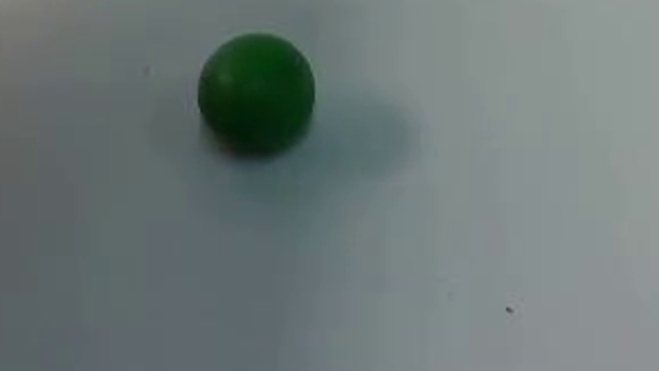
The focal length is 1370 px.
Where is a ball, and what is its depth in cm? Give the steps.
Pixel: (257, 91)
Endpoints: (257, 32), (257, 158)
Apparent size = 158 - 32 = 126 px
Physical size ≈ 4.8 cm
Distance from the camera = focal length · physical size / apparent size = 1370 · 4.8 / 126 = 52.2 cm
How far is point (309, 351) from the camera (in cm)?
46.6
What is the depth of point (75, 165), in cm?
53.4
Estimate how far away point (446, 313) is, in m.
0.470
